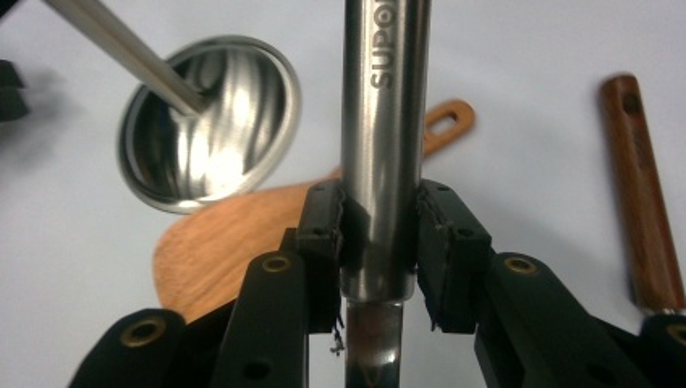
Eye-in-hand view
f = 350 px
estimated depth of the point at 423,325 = 187mm
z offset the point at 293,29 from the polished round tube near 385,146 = 180mm
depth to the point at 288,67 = 256mm
